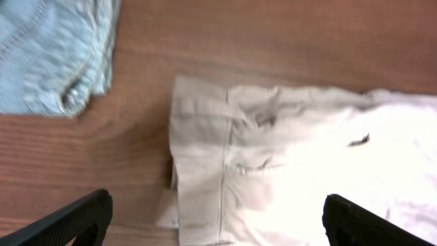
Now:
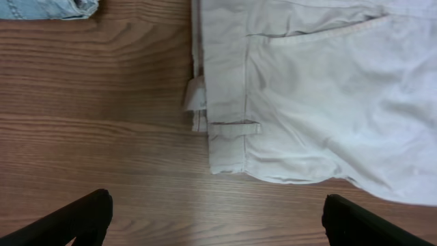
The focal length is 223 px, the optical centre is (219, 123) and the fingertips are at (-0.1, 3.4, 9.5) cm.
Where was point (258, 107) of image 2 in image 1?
[233, 225]
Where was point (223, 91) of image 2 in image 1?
[198, 213]
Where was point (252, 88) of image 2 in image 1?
[227, 208]
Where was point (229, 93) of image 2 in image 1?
[203, 215]
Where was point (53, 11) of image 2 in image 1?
[37, 109]
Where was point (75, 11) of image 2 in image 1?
[62, 112]
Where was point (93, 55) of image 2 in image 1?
[66, 148]
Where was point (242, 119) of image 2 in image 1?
[216, 240]
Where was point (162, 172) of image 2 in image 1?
out of view
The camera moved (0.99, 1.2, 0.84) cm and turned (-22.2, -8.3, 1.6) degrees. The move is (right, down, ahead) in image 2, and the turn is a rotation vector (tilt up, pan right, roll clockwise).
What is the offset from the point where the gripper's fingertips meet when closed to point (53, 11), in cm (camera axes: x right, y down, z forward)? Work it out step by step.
In image 1: (37, 109)
Lens distortion: small
Corrected for the turn = (37, 109) rotated by (22.2, 8.3, -1.6) degrees = (70, 27)
Disparity in x = 70 - 53 = 17 px
Pixels from centre = 70 - 219 = -149 px
Depth = (focal length * move right - pixels from centre * move ahead) / disparity = (223 * 0.99 - (-149) * 0.84) / 17 = (220.77 - (-125.16)) / 17 = 345.93 / 17 = 20.3 cm
Right of the camera: about -15.3 cm
Down from the camera: about -10.3 cm
From the fingertips = (right, down, depth) - fingertips = (-15.3, -10.3, 20.3) - (-0.1, 3.4, 9.5) = (-15.2, -13.7, 10.8) cm
Would the fingertips close on that exact spot? no
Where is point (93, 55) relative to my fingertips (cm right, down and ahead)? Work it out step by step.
In image 1: (66, 148)
Lens distortion: small, but the parallax is too slight for a reliable depth
Depth: about 26.7 cm
Right of the camera: about -15.3 cm
Down from the camera: about -8.3 cm
From the fingertips = (right, down, depth) - fingertips = (-15.3, -8.3, 26.7) - (-0.1, 3.4, 9.5) = (-15.2, -11.7, 17.2) cm
Would the fingertips close on that exact spot? no
